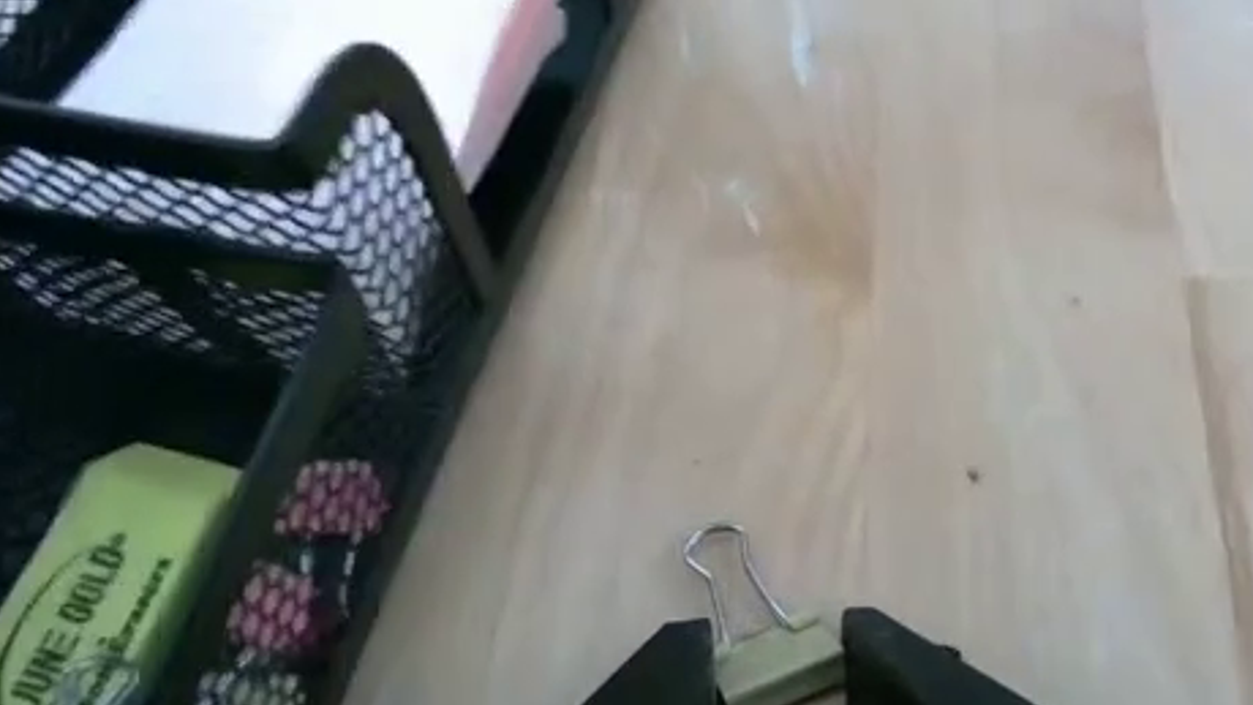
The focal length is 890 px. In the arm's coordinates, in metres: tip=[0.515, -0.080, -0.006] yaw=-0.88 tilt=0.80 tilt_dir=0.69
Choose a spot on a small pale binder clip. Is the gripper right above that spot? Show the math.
Small pale binder clip: pixel (772, 665)
Where the gripper would land: (772, 640)
Offset right in the picture ≈ -0.001 m
Offset up in the picture ≈ -0.004 m
Picture right, in the arm's axes = (cos(yaw), sin(yaw)) = (cos(-0.88), sin(-0.88)) = (0.637, -0.771)
Picture up, in the arm's axes = (-sin(yaw), cos(yaw)) = (0.771, 0.637)
Move = offset right × picture right + offset up × picture up = -0.001 × (0.637, -0.771) + (-0.004) × (0.771, 0.637) = (-0.004, -0.002) m
Target = tip + move = (0.515, -0.080) + (-0.004, -0.002) = (0.511, -0.082) m
Distance to move = √((-0.004)² + (-0.002)²) = 0.004 m
Lined up (within 0.02 m)? 0.004 < 0.02, so yes
